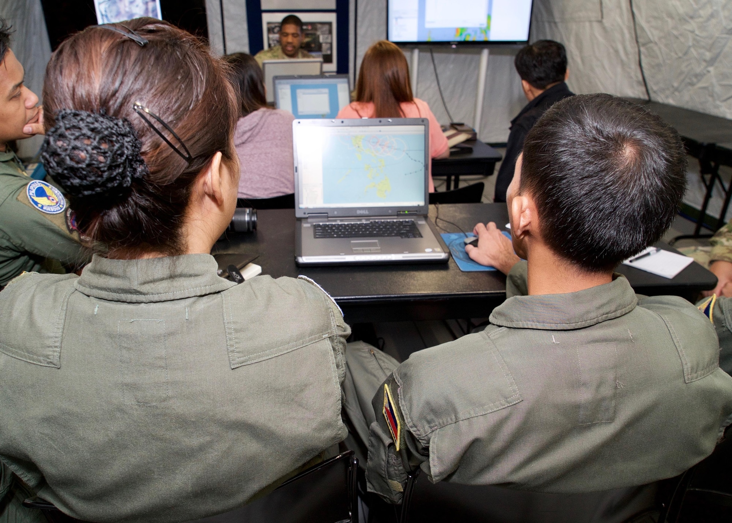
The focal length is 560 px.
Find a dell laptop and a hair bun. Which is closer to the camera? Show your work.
Dell laptop: pixel (363, 193), depth ≈ 125.4 cm
Hair bun: pixel (92, 153), depth ≈ 57.3 cm
Comparison: 57.3 < 125.4
Closer: hair bun
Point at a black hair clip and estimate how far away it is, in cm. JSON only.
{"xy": [160, 134], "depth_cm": 62.3}
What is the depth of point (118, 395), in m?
0.621
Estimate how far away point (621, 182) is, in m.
0.675
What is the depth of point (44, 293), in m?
0.658
